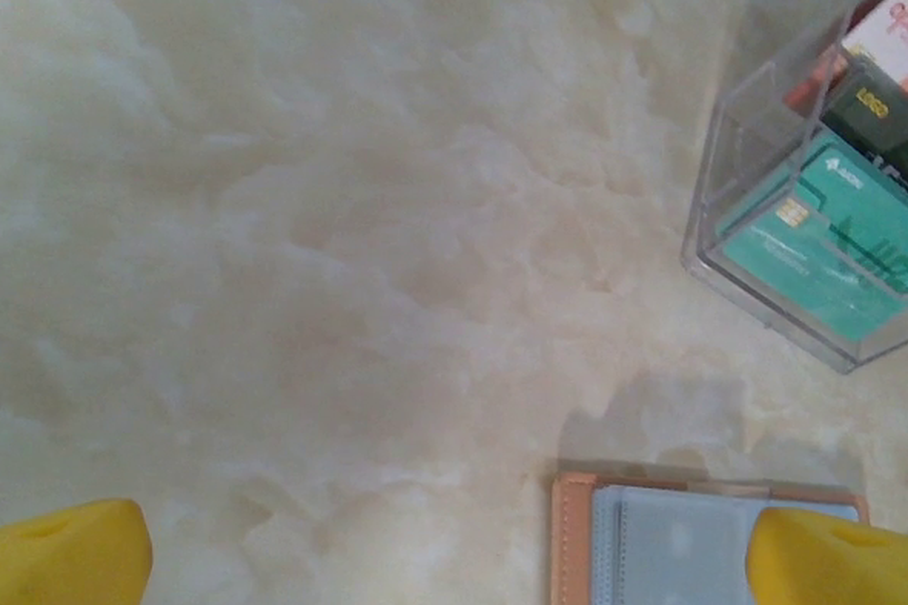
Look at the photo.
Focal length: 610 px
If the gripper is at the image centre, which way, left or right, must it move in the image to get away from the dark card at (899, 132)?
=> Left.
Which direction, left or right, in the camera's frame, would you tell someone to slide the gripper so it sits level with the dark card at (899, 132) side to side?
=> Right.
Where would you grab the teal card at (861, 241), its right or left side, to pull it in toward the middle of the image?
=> Left.
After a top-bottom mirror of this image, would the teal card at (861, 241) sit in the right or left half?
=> Right.
